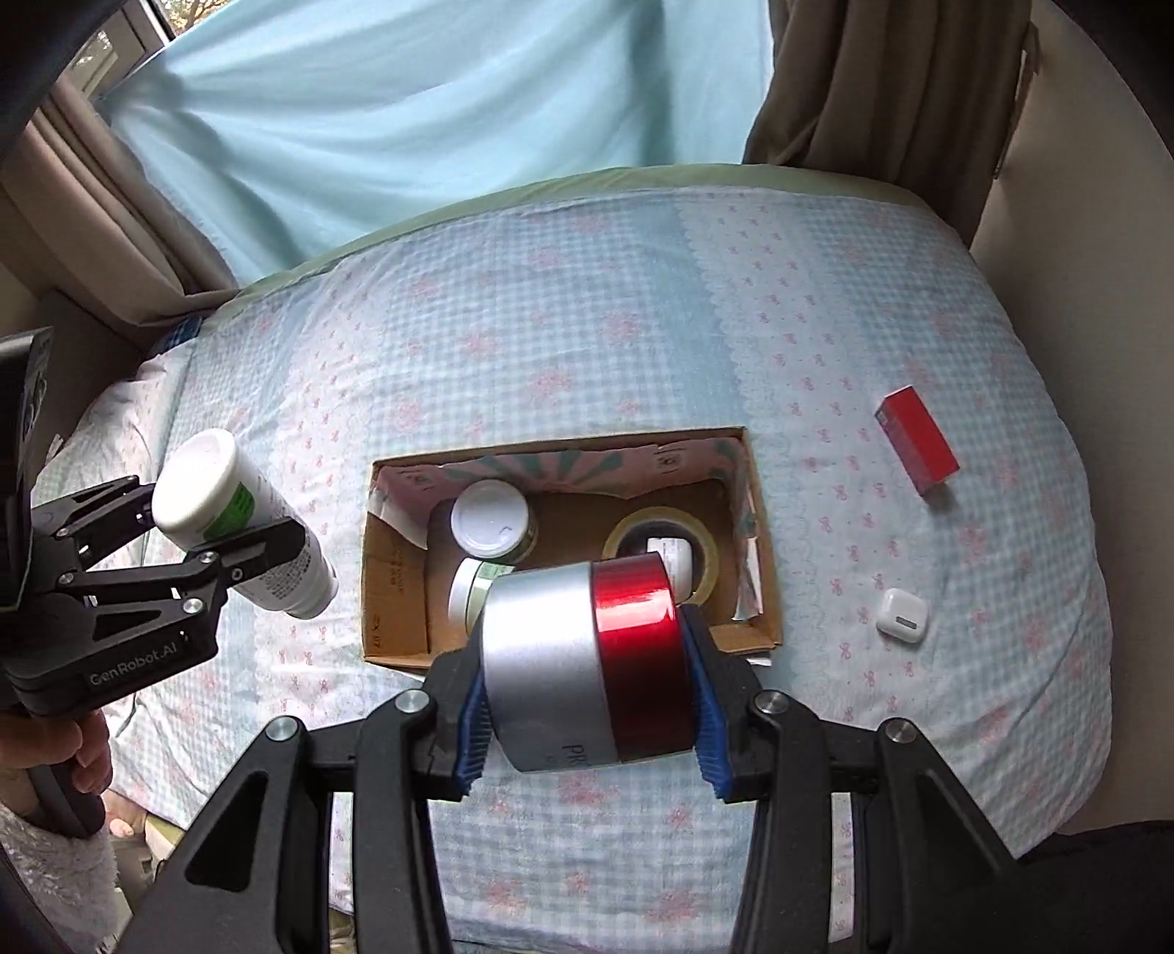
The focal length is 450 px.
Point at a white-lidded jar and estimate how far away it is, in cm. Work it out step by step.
Position in the image: (491, 521)
Edge pixels: (451, 513), (536, 527)
Span in the image = √((536 - 451)² + (527 - 513)²) = 86 px
True span ≈ 7.5 cm
Distance from the camera = focal length × true span / span in the image = 450 × 7.5 / 86 = 39.2 cm
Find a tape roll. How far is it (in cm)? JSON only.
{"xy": [654, 521], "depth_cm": 36.5}
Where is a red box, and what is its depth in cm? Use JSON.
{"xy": [902, 415], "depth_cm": 35.9}
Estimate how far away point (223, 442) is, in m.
0.132
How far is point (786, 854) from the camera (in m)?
0.040
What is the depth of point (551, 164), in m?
0.731
